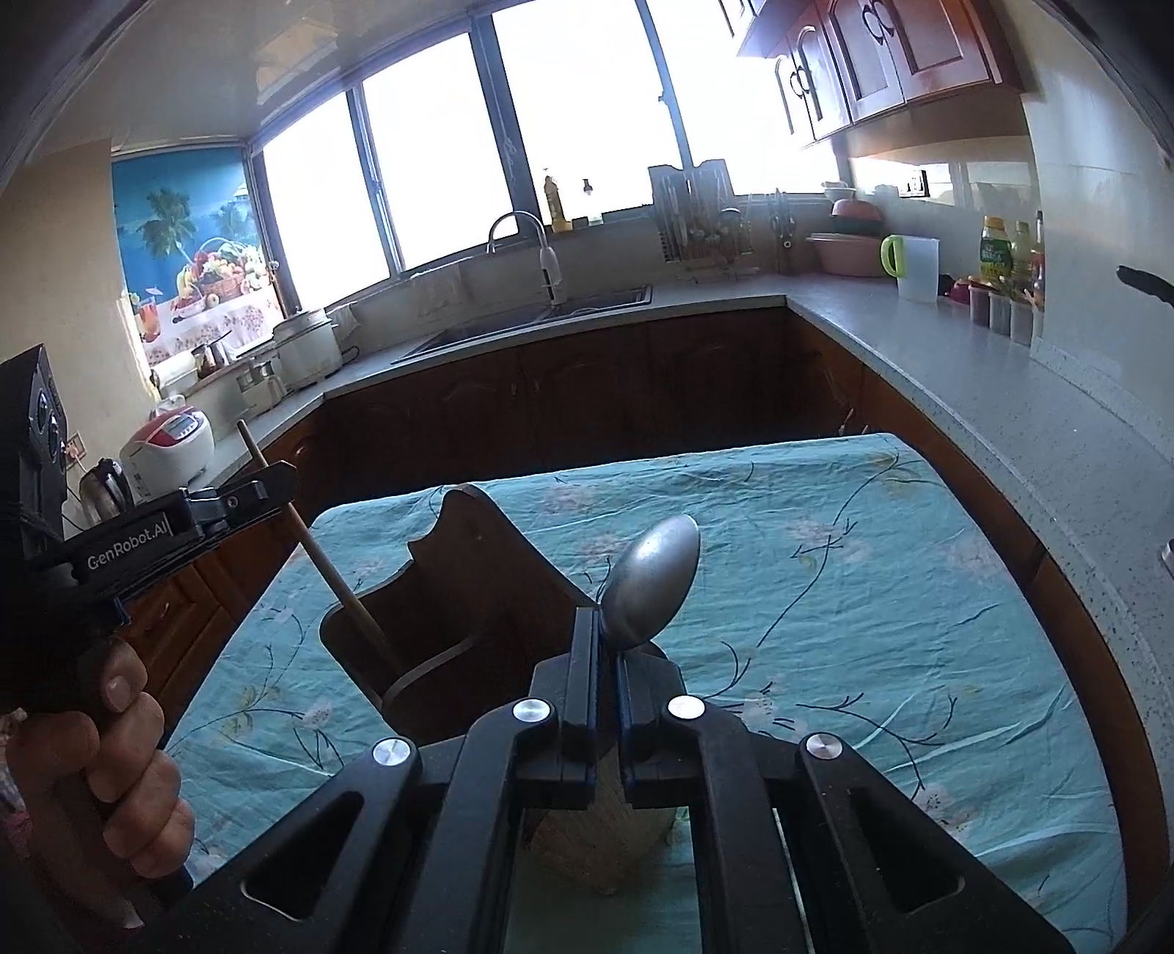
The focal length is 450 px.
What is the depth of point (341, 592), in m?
0.18
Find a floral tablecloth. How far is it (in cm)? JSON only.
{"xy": [844, 588], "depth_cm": 29.6}
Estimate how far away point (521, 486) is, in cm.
52.1
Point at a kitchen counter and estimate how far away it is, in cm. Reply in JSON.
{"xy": [918, 345], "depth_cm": 53.9}
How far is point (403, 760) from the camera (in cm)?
6.2
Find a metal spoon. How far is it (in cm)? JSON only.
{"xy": [650, 580], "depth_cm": 10.1}
